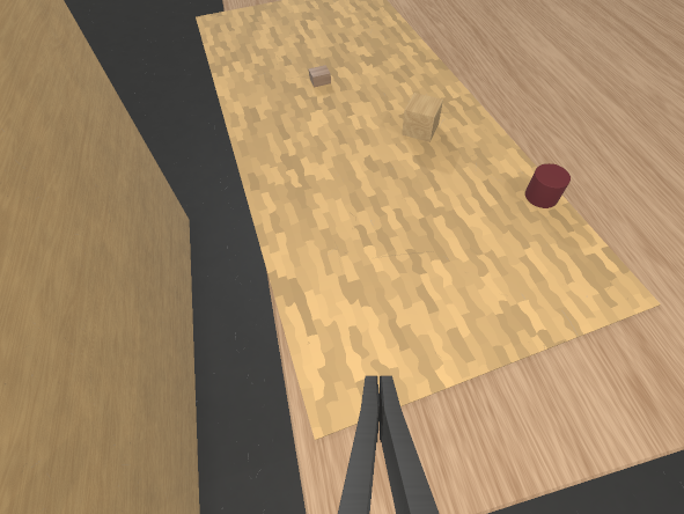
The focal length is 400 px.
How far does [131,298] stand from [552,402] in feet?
2.449

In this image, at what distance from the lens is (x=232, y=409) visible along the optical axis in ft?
3.279

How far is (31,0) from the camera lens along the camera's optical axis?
0.664 m

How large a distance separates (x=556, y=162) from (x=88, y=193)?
73.5 cm

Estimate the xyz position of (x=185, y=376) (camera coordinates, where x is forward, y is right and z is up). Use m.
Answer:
(0.983, -0.379, -0.290)

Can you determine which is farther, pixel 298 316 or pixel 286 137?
pixel 286 137

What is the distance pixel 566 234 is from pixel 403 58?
343 millimetres

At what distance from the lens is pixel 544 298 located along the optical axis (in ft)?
1.137

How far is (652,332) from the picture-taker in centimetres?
32.6

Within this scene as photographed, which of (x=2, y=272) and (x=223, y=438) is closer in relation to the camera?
(x=2, y=272)

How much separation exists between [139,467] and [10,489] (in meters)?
0.282

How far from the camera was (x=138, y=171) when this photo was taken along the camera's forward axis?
97.4cm

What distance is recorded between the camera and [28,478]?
0.442 meters

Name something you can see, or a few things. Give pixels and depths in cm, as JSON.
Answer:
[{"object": "cylinder", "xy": [548, 185], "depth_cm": 37.8}, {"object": "block", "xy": [421, 117], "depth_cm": 44.2}]

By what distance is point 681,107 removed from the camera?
48.2 centimetres

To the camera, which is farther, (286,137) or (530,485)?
(286,137)

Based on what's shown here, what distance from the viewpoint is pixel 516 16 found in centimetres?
61.9

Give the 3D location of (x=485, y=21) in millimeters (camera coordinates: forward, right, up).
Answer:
(615, 225, 369)
